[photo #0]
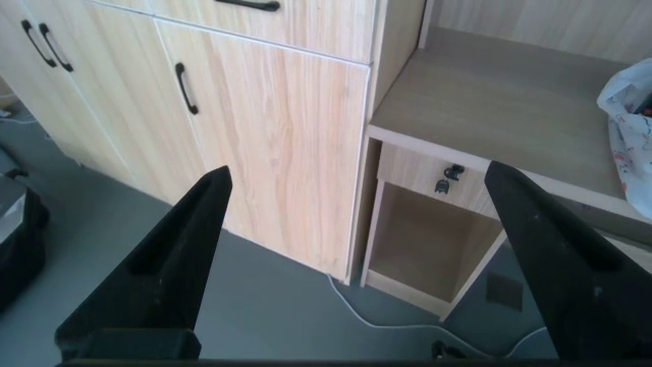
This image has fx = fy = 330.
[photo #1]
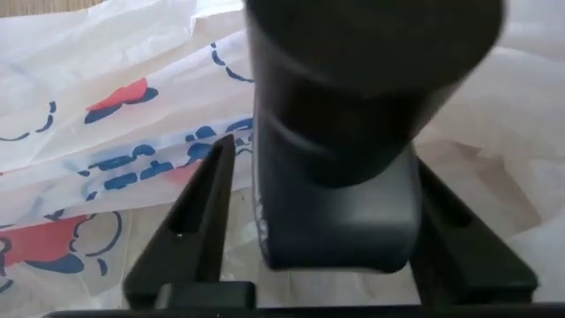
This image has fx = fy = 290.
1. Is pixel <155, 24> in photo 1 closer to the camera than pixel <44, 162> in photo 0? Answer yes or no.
yes
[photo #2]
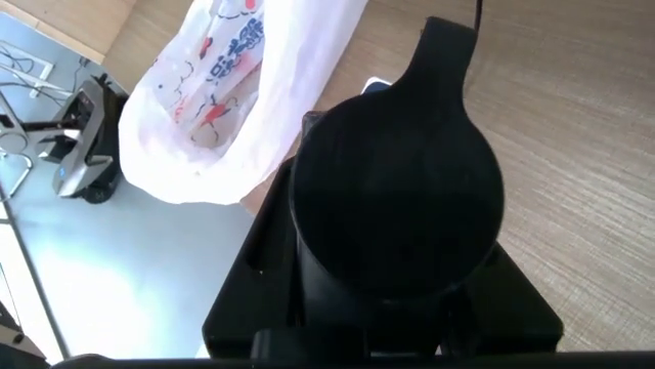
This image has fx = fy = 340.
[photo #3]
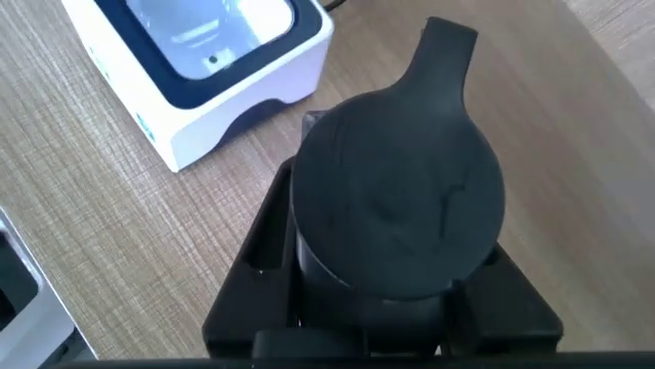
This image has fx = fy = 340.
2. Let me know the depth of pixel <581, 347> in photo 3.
0.231 m
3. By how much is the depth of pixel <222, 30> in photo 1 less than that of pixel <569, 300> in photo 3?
0.061 m
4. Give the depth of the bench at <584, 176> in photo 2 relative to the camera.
0.246 m
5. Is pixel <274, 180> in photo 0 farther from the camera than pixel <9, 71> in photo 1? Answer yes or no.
yes
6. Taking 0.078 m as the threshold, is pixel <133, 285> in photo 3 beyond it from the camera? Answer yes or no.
yes
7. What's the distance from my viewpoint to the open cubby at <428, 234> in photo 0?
1.101 m
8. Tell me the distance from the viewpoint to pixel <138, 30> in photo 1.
0.185 m
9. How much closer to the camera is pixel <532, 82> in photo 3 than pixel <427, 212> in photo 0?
0.880 m
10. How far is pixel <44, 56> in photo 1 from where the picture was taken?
0.178 m
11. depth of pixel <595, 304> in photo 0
0.075 m
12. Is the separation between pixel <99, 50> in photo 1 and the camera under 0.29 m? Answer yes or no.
yes
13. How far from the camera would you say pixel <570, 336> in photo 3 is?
0.229 m
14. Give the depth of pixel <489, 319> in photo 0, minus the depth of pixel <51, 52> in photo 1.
0.867 m
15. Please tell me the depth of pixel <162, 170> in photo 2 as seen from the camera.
0.378 m
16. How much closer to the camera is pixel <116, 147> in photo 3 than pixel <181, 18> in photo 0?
0.420 m
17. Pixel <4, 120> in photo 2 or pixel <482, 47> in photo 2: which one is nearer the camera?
pixel <482, 47> in photo 2
